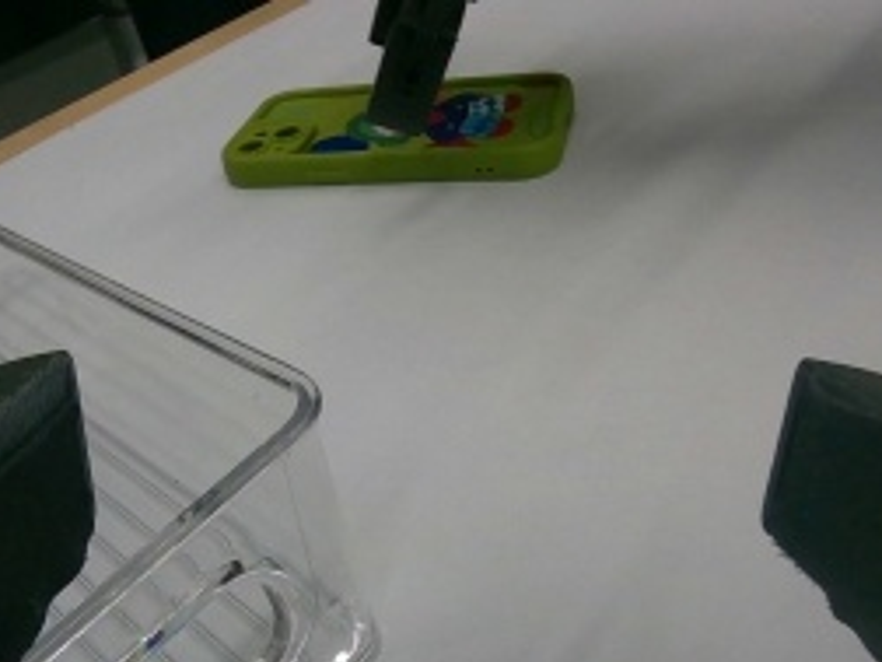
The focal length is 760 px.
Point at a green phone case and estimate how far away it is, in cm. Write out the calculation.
Position in the image: (309, 141)
Endpoints: (225, 146), (567, 123)
Size in the image = √((567 - 225)² + (146 - 123)²) = 343 px
Actual size ≈ 15.3 cm
Depth = focal length · actual size / size in the image = 760 · 15.3 / 343 = 33.9 cm
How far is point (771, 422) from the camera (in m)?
0.194
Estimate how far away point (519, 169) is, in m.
0.303
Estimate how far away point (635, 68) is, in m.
0.363
